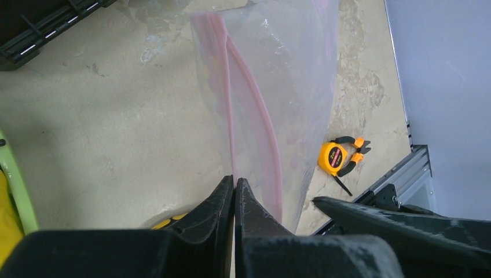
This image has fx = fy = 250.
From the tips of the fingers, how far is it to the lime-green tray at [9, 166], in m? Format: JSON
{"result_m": 0.178}
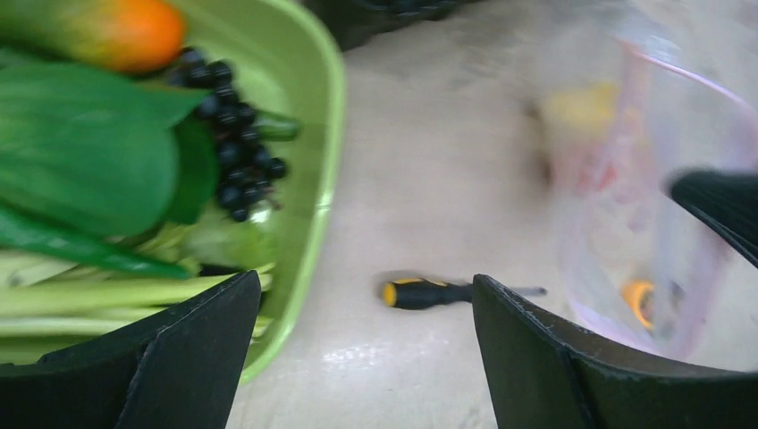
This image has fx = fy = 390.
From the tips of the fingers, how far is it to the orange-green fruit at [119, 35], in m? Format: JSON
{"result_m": 0.245}
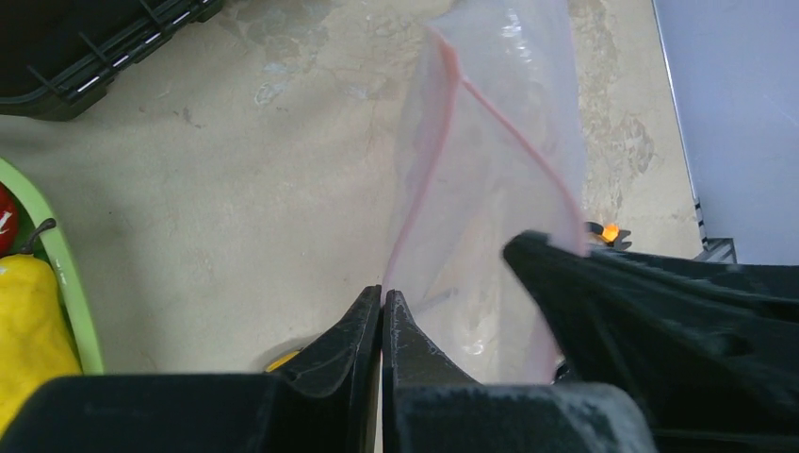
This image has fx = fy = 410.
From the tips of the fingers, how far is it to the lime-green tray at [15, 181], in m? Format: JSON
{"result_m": 0.195}
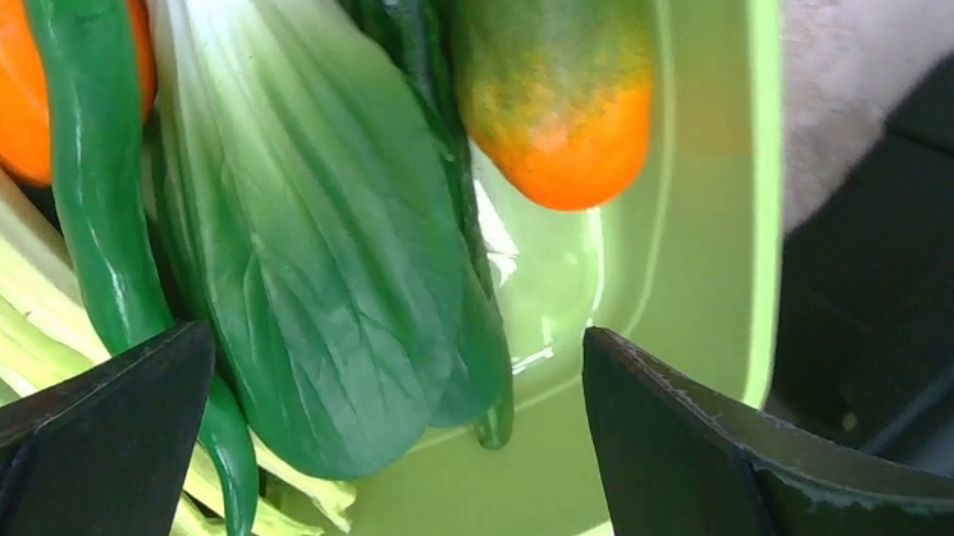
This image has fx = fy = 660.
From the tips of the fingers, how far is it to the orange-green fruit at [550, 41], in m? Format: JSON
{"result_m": 0.100}
